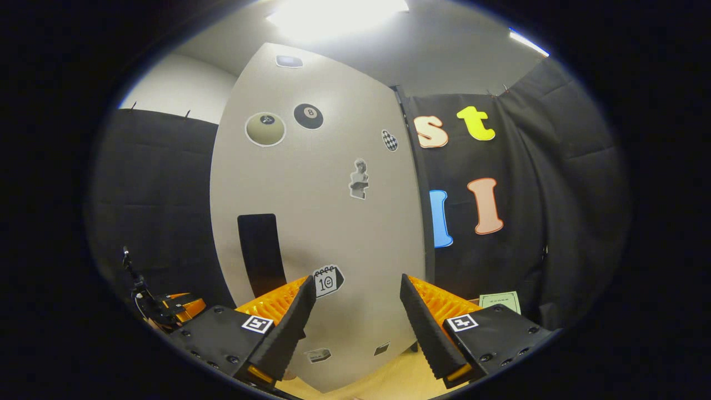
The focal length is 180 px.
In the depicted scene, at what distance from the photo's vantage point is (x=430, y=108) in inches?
31.46

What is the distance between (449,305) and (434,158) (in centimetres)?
85.9

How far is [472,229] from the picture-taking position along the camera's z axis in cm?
71.9

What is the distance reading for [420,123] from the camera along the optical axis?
0.826m

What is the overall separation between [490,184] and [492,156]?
164 mm

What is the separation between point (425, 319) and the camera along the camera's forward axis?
0.242ft

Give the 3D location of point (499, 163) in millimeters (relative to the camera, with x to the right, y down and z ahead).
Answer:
(708, -228, 649)

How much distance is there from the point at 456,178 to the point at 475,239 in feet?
1.154

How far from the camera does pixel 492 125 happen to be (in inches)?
25.45

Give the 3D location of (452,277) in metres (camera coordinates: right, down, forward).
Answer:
(0.501, 0.435, 0.756)

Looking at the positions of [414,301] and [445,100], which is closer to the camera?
[414,301]

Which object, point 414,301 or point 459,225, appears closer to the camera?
point 414,301

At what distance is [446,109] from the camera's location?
75.7cm

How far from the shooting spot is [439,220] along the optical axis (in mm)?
793

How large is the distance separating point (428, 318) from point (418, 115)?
3.395 ft

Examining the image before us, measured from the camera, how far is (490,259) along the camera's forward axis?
2.204ft

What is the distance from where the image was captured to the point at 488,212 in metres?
0.684

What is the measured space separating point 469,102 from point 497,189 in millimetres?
578

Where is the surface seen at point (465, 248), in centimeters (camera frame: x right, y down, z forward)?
(53.8, 25.0, 73.5)

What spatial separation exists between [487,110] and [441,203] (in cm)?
69.3
